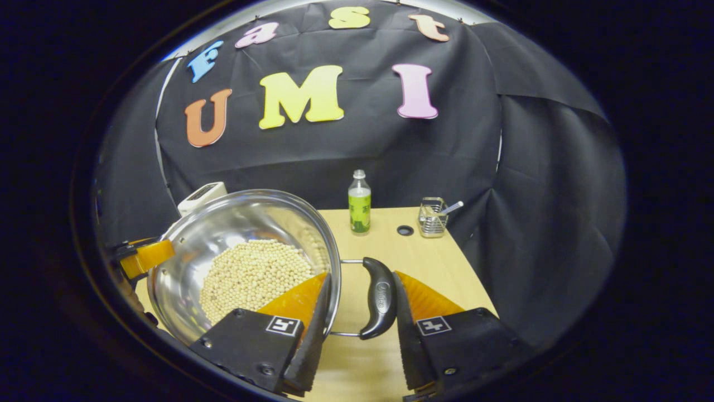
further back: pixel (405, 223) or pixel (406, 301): pixel (405, 223)
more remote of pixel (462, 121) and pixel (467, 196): pixel (467, 196)
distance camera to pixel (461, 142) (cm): 66.6
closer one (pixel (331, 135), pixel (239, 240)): pixel (239, 240)
